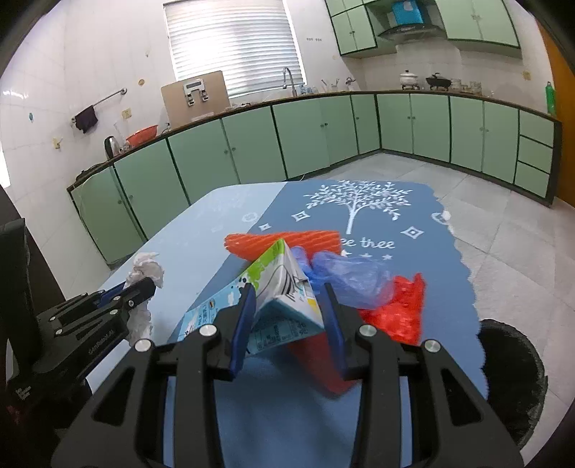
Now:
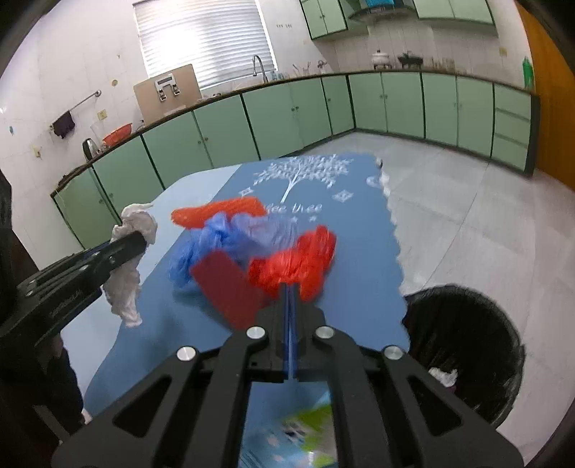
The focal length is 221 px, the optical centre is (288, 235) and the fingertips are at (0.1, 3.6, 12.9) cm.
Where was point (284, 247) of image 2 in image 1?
[385, 299]
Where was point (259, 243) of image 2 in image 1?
[357, 293]
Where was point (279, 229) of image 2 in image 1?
[377, 278]
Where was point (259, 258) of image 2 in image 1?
[363, 311]
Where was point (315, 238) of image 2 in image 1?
[416, 290]
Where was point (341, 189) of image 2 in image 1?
[409, 225]
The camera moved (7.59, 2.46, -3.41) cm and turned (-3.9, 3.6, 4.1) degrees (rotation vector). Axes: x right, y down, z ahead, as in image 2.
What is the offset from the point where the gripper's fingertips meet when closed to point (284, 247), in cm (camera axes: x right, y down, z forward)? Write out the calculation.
In image 1: (385, 299)
Lens distortion: too large to triangulate
Depth ~ 20.3 cm
Right of the camera = (x - centre x) * depth / focal length = (284 - 288) * 20.3 / 221 = -0.4 cm
Down from the camera = (y - centre y) * depth / focal length = (247 - 235) * 20.3 / 221 = 1.1 cm
Offset = (right, down, depth) - fingertips = (-0.4, 1.1, 20.3) - (0.1, 3.6, 12.9) = (-0.5, -2.5, 7.4) cm
Between the fingers? no
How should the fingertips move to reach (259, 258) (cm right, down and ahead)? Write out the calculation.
In image 1: (363, 311)
Lens distortion: small
With the camera's turn undone = (363, 311) rotated by (3.9, -3.6, -4.1) degrees = (351, 288)
Disparity in x = 351 - 259 = 92 px
Pixels from centre = 351 - 288 = 63 px
Depth = (focal length * move right - pixels from centre * move ahead) / disparity = (221 * 7.59 - 63 * (-3.41)) / 92 = (1677.39 - (-214.83)) / 92 = 1892.22 / 92 = 20.6 cm
Right of the camera = (x - centre x) * depth / focal length = (259 - 288) * 20.6 / 221 = -2.7 cm
Down from the camera = (y - centre y) * depth / focal length = (258 - 235) * 20.6 / 221 = 2.1 cm
Offset = (right, down, depth) - fingertips = (-2.7, 2.1, 20.6) - (0.1, 3.6, 12.9) = (-2.8, -1.5, 7.7) cm
Between the fingers? no
